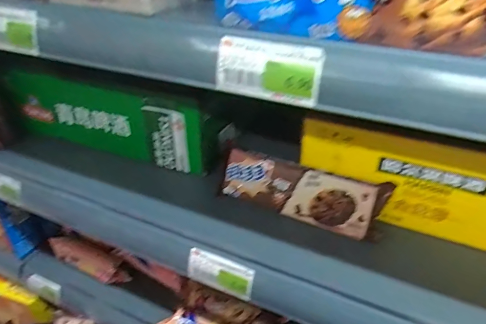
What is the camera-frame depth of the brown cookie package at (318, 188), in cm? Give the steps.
Opposite edges: (224, 171), (383, 207)
Actual size across the line of sight ≈ 20.5 cm
Size in pixels = √((383 - 224)² + (207 - 171)²) = 163 px
Focal length ≈ 380 px
Distance = focal length × actual size / size in pixels = 380 × 20.5 / 163 = 47.8 cm
